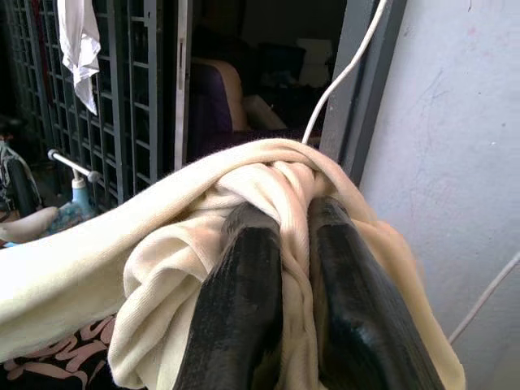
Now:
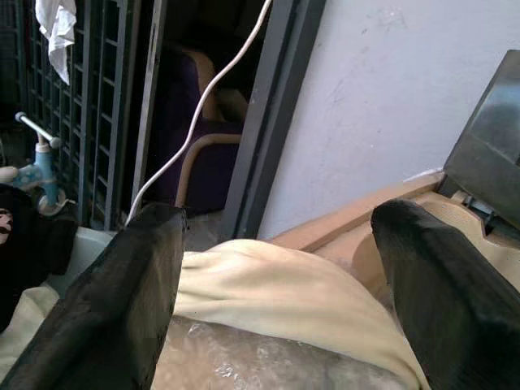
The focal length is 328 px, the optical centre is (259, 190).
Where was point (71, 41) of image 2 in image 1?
[96, 70]
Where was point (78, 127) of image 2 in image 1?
[111, 157]
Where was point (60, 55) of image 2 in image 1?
[85, 86]
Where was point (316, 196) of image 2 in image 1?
[418, 204]
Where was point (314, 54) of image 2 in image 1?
[401, 46]
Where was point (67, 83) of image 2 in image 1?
[95, 113]
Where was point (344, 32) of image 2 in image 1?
[442, 15]
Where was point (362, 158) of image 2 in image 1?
[480, 156]
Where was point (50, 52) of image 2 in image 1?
[76, 84]
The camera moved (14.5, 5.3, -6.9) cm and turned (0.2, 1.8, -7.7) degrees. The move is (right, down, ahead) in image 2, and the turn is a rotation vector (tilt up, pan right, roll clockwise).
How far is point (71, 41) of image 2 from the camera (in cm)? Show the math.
In image 1: (96, 70)
Lens distortion: small
With the camera's turn undone = (96, 70) rotated by (-0.2, -1.8, 7.7) degrees = (101, 48)
Disparity in x = 101 - 71 = 30 px
Pixels from centre = 101 - 259 = -158 px
Depth = (focal length * move right - pixels from centre * move ahead) / disparity = (328 * 14.5 - (-158) * (-6.9)) / 30 = (4756 - 1090.2) / 30 = 3665.8 / 30 = 122.2 cm
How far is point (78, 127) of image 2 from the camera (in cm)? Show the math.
In image 1: (111, 157)
Lens distortion: small
With the camera's turn undone = (111, 157) rotated by (-0.2, -1.8, 7.7) degrees = (104, 137)
Disparity in x = 104 - 78 = 26 px
Pixels from centre = 104 - 259 = -155 px
Depth = (focal length * move right - pixels from centre * move ahead) / disparity = (328 * 14.5 - (-155) * (-6.9)) / 26 = (4756 - 1069.5) / 26 = 3686.5 / 26 = 141.8 cm
